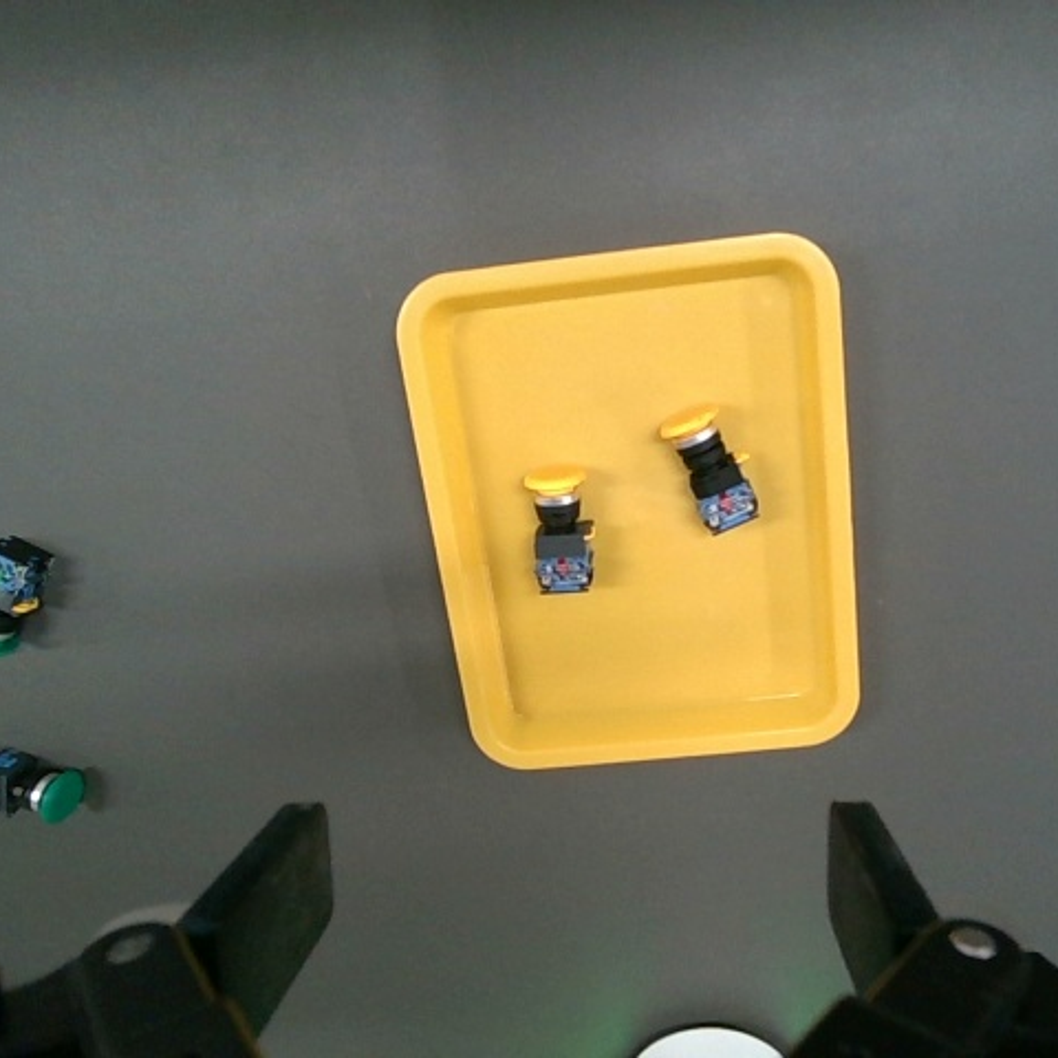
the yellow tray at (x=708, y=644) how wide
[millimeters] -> 263 mm.
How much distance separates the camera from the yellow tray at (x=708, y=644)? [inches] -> 23.3 in.
